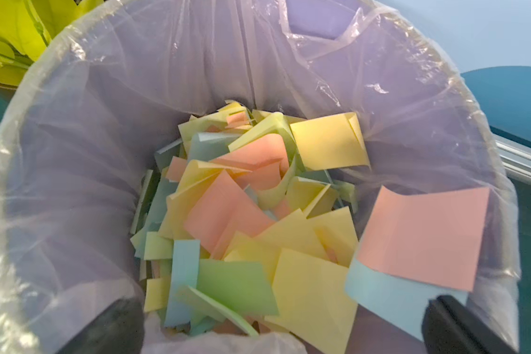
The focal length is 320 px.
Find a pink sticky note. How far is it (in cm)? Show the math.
Position in the image: (420, 242)
Opposite edges: (369, 220), (481, 240)
Apparent span = √((481 − 369)² + (240 − 220)²) = 114 px
Physical span ≈ 6.5 cm
Depth = focal length × physical span ÷ apparent span = 320 × 6.5 ÷ 114 = 18.2 cm
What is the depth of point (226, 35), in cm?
23.3
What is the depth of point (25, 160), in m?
0.133
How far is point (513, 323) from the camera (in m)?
0.137
